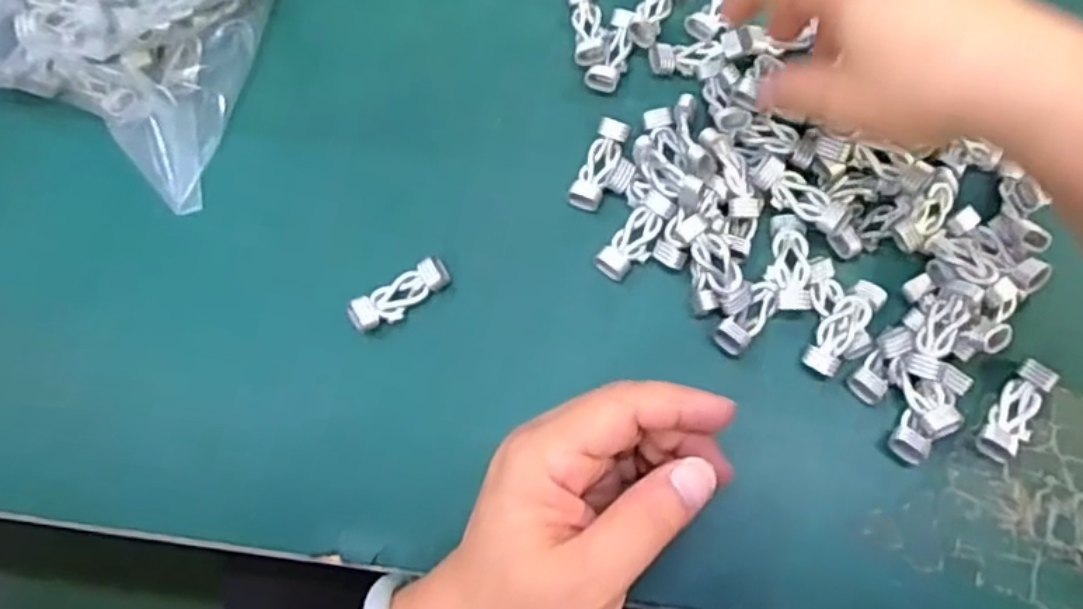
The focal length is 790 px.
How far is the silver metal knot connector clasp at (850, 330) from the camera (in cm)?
33.6
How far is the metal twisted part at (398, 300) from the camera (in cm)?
35.2
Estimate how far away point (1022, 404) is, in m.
0.319
